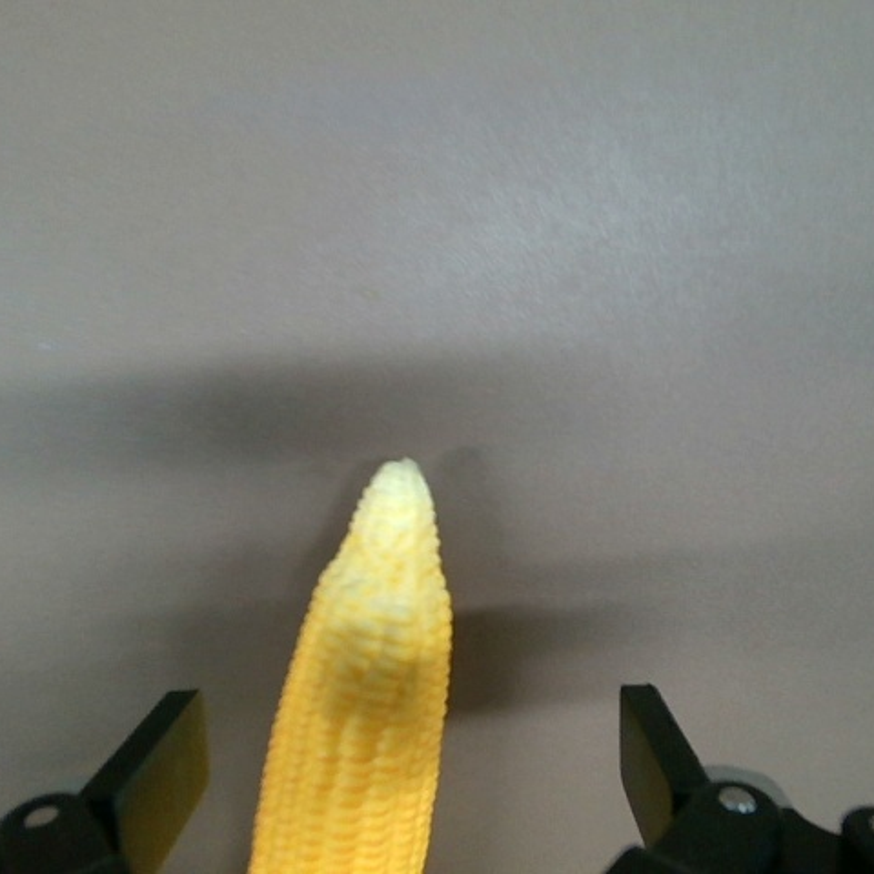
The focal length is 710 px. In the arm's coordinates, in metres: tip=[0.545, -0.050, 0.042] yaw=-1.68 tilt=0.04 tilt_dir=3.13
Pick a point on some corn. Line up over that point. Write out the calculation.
Corn: at (354, 754)
Going straight down, the gripper lands at: (415, 696)
Offset right in the picture ≈ -0.014 m
Offset up in the picture ≈ -0.011 m
Picture right, in the arm's axes = (cos(yaw), sin(yaw)) = (cos(-1.68), sin(-1.68)) = (-0.109, -0.994)
Picture up, in the arm's axes = (-sin(yaw), cos(yaw)) = (0.994, -0.109)
Move = offset right × picture right + offset up × picture up = -0.014 × (-0.109, -0.994) + (-0.011) × (0.994, -0.109) = (-0.009, 0.015) m
Goal = tip + move = (0.545, -0.050) + (-0.009, 0.015) = (0.536, -0.035) m
Distance to move = √((-0.009)² + 0.015²) = 0.017 m
Lined up before the move (within 0.02 m)? 0.017 < 0.02, so yes
